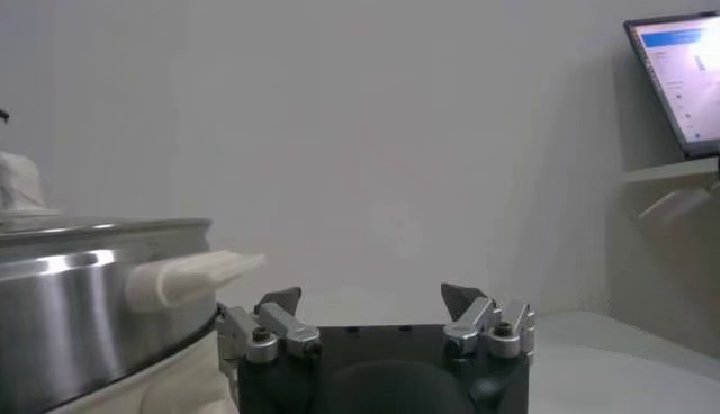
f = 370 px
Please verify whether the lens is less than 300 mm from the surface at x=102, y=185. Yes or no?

no

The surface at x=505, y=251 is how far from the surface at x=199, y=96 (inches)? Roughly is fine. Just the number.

23

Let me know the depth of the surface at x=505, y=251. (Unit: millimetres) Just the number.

624

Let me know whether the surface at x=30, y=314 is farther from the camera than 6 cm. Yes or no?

yes

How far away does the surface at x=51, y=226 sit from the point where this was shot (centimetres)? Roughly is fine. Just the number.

17

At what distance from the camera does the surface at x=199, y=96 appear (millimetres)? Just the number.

612

